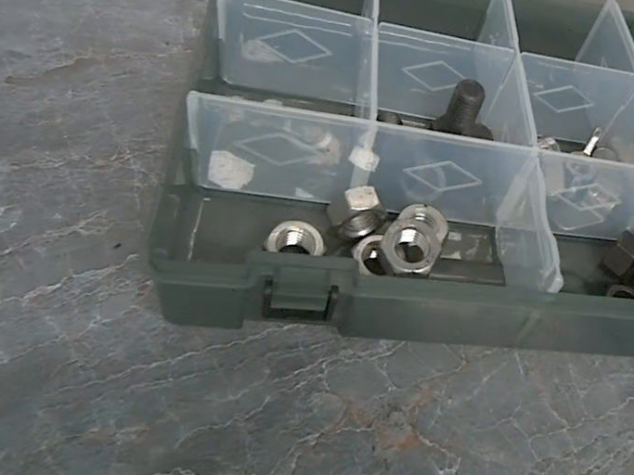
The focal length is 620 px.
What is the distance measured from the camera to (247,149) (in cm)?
26.9

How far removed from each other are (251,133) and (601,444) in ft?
0.62

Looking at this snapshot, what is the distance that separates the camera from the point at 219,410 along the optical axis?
0.25 metres

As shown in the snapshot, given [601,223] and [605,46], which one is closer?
[601,223]

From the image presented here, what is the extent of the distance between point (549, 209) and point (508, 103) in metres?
0.05

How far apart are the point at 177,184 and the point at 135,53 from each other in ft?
0.38

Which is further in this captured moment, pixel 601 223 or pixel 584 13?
pixel 584 13

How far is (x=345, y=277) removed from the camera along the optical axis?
0.749 ft

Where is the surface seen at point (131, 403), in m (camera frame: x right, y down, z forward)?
(-0.062, 0.054, 0.249)

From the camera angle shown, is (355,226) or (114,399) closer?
(114,399)

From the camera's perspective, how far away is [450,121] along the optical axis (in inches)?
12.04

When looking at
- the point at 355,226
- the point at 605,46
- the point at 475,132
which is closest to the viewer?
the point at 355,226

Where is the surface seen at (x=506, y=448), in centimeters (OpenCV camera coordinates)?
(7.8, 8.0, 25.0)

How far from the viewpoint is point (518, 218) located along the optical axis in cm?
26.9

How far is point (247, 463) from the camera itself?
241 mm

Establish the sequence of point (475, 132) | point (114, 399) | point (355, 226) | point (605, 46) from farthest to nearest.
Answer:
1. point (605, 46)
2. point (475, 132)
3. point (355, 226)
4. point (114, 399)

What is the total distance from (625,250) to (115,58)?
0.27 metres

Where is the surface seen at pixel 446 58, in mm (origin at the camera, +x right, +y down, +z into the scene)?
(66, -84, 298)

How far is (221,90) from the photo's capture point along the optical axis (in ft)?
1.07

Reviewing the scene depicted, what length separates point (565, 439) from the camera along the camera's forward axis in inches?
9.99

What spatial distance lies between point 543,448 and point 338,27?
19.8 cm

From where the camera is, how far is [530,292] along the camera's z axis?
23.0 cm

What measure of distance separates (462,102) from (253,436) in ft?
0.55
